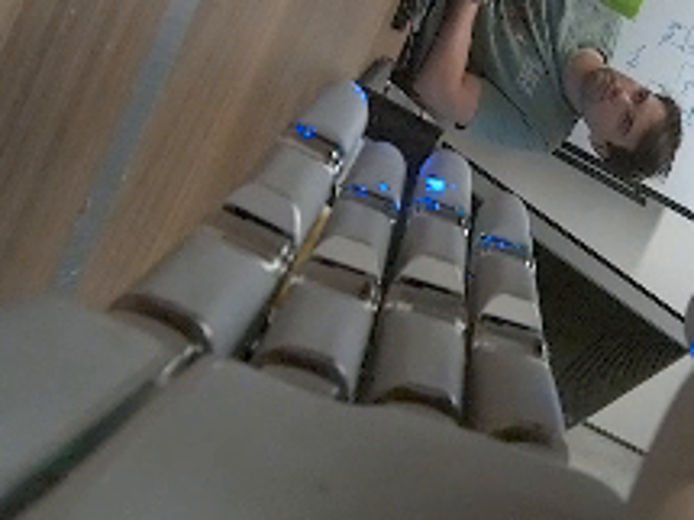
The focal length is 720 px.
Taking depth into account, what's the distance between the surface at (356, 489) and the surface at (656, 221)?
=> 2173 mm.
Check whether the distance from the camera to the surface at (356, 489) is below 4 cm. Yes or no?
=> No.
